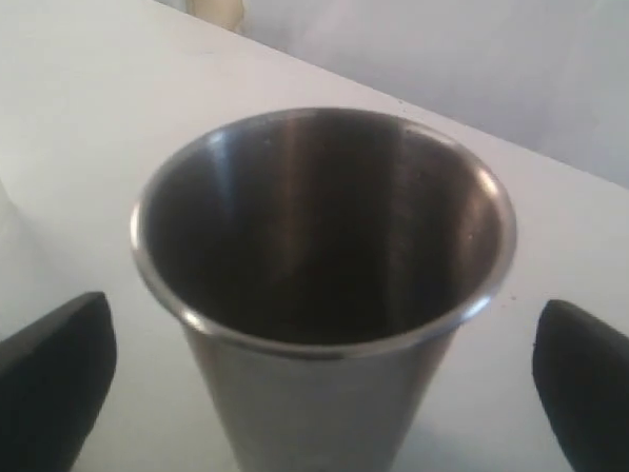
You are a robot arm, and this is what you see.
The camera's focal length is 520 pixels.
Determine whether the spot at (264,211) is positioned farther from the camera than the tumbler @ (322,297). Return a boolean.
False
Let me know the depth of the spot at (577,251).
11.3 inches.
Find the depth of the spot at (289,238).
7.4 inches.
How far is the spot at (433,37) from where the picture was taken?
16.6 inches.
